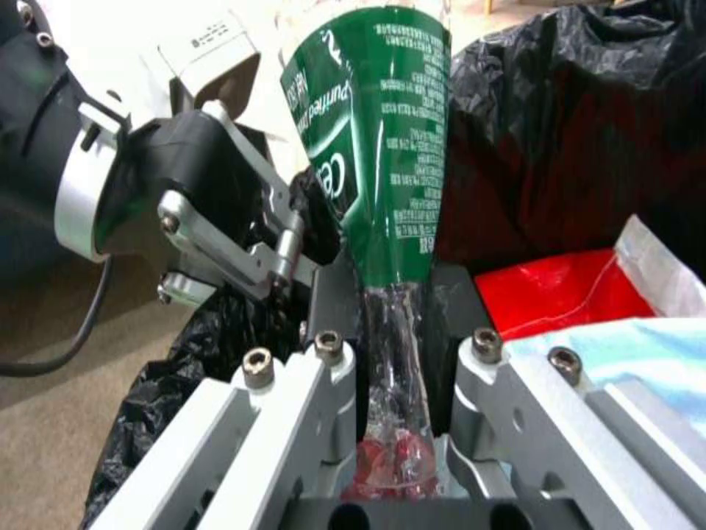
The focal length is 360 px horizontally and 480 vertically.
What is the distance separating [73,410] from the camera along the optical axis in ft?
2.124

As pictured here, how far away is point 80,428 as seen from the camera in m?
0.618

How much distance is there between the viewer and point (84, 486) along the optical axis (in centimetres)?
54.1

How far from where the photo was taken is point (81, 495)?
1.748ft

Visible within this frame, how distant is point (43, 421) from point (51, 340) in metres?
0.148

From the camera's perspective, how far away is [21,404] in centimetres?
68.7

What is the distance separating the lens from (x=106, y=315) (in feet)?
2.502

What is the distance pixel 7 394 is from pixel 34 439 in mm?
164

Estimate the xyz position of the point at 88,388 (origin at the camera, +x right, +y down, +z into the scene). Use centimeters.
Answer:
(-50.2, 17.1, 67.3)

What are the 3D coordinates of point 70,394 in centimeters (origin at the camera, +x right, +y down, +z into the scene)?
(-53.5, 18.1, 67.3)

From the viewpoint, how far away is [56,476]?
56.5cm

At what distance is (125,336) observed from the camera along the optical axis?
73.7cm

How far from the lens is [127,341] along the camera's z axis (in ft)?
2.378

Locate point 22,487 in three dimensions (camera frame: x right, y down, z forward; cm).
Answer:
(-52.2, 26.0, 56.4)
